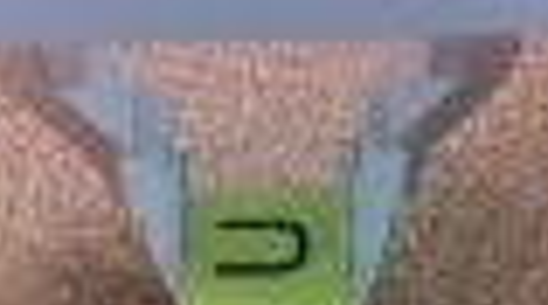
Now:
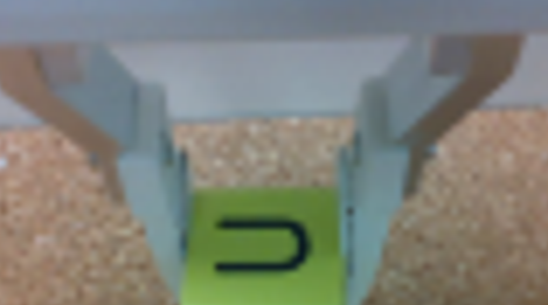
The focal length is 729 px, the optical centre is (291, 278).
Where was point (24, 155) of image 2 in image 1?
out of view
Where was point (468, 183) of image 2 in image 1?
out of view
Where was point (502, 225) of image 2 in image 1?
out of view
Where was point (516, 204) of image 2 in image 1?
out of view
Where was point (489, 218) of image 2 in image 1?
out of view
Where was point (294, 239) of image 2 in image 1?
moved
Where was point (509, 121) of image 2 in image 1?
out of view
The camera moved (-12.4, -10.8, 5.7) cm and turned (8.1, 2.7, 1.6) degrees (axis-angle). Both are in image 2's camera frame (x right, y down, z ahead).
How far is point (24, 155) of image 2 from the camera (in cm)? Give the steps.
Same point in image 1: out of view, so can't triangulate
Depth ≈ 28.3 cm
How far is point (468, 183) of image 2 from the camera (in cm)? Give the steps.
Same point in image 1: out of view, so can't triangulate
Depth ≈ 27.8 cm
